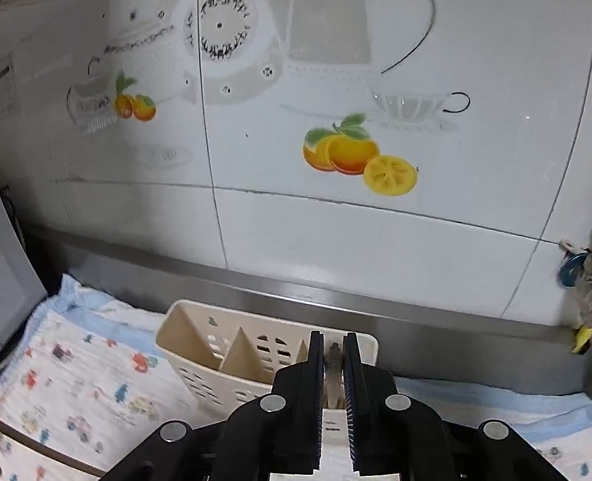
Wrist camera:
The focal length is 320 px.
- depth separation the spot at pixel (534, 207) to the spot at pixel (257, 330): 7 centimeters
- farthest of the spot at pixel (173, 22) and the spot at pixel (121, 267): the spot at pixel (121, 267)
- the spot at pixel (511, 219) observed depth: 24 centimeters
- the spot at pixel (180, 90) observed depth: 27 centimeters
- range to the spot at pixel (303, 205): 30 centimeters
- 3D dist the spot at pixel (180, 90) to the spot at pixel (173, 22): 7 centimeters
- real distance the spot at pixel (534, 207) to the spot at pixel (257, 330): 28 centimeters
